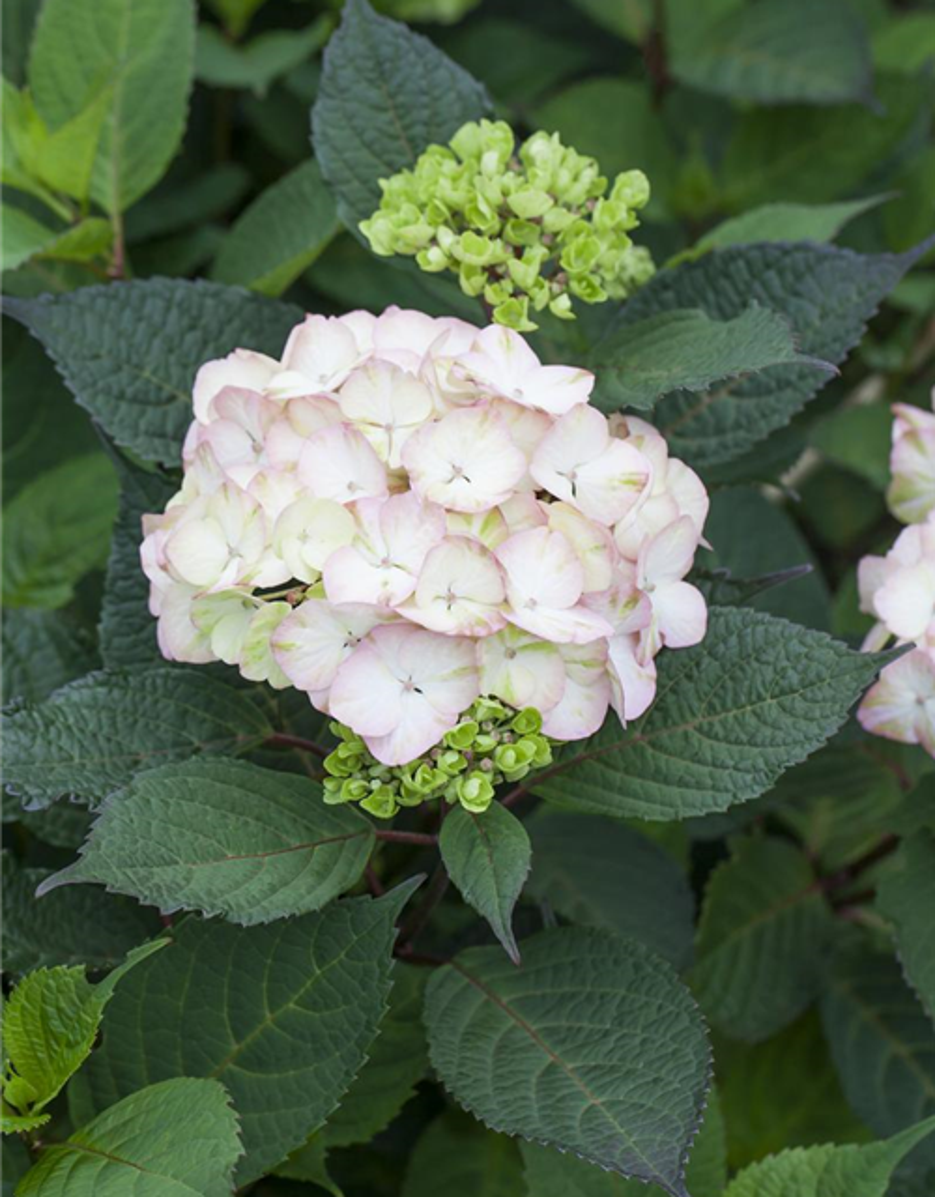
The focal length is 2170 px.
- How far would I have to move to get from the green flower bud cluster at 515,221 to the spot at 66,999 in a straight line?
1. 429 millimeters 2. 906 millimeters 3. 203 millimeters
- 3
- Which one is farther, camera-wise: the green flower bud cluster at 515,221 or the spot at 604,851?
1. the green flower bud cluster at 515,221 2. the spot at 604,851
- 2
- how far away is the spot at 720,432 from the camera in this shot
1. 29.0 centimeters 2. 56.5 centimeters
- 2
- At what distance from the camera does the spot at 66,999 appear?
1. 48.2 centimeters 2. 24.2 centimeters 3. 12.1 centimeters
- 1
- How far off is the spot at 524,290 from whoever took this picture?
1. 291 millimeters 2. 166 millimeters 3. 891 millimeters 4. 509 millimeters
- 4
